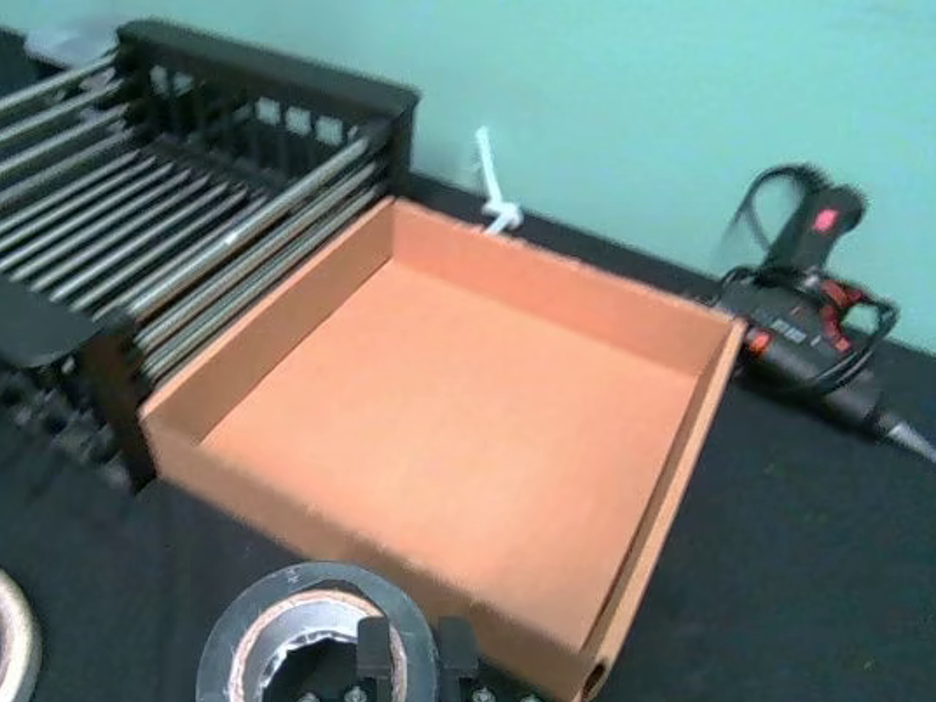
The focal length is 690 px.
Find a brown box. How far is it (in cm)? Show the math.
Location: (461, 411)
Edges: (268, 297), (669, 523)
Apparent size = sqrt((669 - 268)**2 + (523 - 297)**2) = 460 px
True size ~ 20.0 cm
Distance = focal length * true size / apparent size = 690 * 20.0 / 460 = 30.0 cm
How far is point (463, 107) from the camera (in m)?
0.451
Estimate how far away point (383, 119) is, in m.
0.366
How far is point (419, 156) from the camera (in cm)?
49.4
